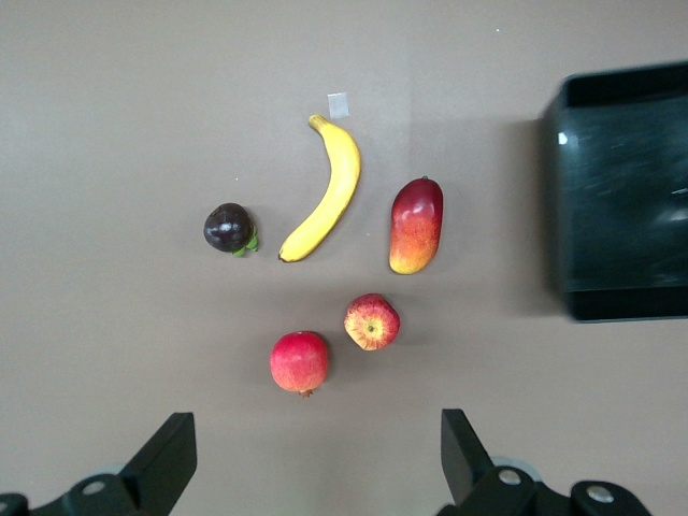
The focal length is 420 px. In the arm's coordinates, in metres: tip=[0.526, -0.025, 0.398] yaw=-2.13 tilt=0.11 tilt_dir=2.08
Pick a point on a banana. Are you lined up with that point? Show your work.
Banana: pixel (342, 181)
Where the gripper would land: (355, 255)
Gap right in the image ≈ -0.013 m
Gap up in the image ≈ 0.098 m
Image right, in the arm's axes = (cos(yaw), sin(yaw)) = (cos(-2.13), sin(-2.13)) = (-0.531, -0.848)
Image up, in the arm's axes = (-sin(yaw), cos(yaw)) = (0.848, -0.531)
Move = gap right * image right + gap up * image up = -0.013 * (-0.531, -0.848) + 0.098 * (0.848, -0.531) = (0.090, -0.041) m
New position = tip + move = (0.526, -0.025) + (0.090, -0.041) = (0.616, -0.066) m
Length of the move = sqrt(0.090^2 + (-0.041)^2) = 0.099 m
Lined up (within 0.02 m)? 0.099 >= 0.02, so no
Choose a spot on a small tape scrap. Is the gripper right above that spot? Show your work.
Small tape scrap: pixel (339, 104)
Where the gripper would land: (355, 255)
Gap right in the image ≈ -0.017 m
Gap up in the image ≈ 0.193 m
Image right, in the arm's axes = (cos(yaw), sin(yaw)) = (cos(-2.13), sin(-2.13)) = (-0.531, -0.848)
Image up, in the arm's axes = (-sin(yaw), cos(yaw)) = (0.848, -0.531)
Move = gap right * image right + gap up * image up = -0.017 * (-0.531, -0.848) + 0.193 * (0.848, -0.531) = (0.173, -0.088) m
New position = tip + move = (0.526, -0.025) + (0.173, -0.088) = (0.699, -0.113) m
Length of the move = sqrt(0.173^2 + (-0.088)^2) = 0.194 m
Lined up (within 0.02 m)? 0.194 >= 0.02, so no
